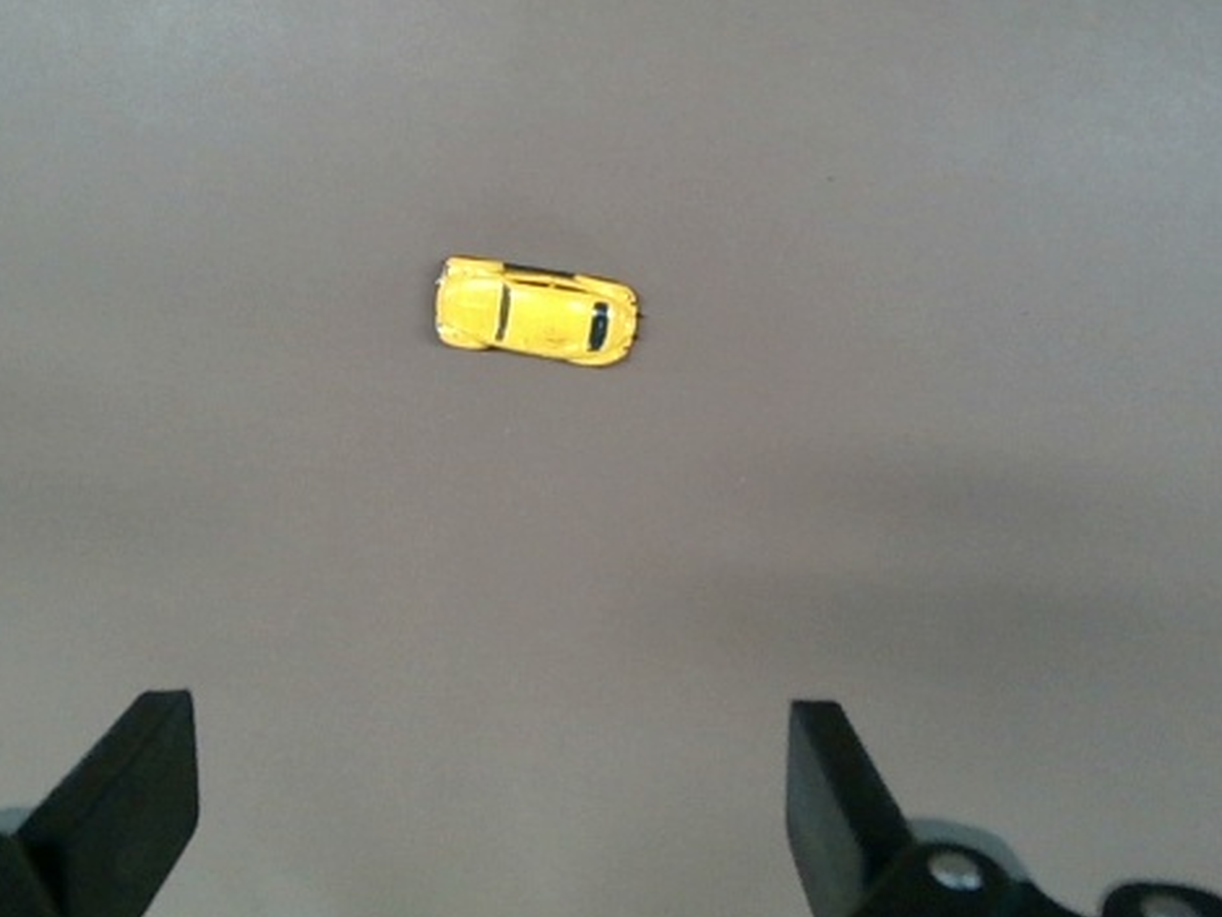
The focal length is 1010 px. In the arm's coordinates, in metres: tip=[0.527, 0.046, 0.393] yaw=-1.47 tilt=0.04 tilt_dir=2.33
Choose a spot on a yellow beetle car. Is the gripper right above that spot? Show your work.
Yellow beetle car: pixel (564, 316)
Spot straight below the gripper: (562, 361)
Offset right in the image: about 0.002 m
Offset up in the image: about 0.028 m
Image right, in the arm's axes = (cos(yaw), sin(yaw)) = (cos(-1.47), sin(-1.47)) = (0.101, -0.995)
Image up, in the arm's axes = (-sin(yaw), cos(yaw)) = (0.995, 0.101)
Move = offset right * image right + offset up * image up = 0.002 * (0.101, -0.995) + 0.028 * (0.995, 0.101) = (0.028, 0.001) m
Target = tip + move = (0.527, 0.046) + (0.028, 0.001) = (0.555, 0.047) m
Distance to move = sqrt(0.028^2 + 0.001^2) = 0.028 m
Lined up (within 0.02 m)? 0.028 >= 0.02, so no
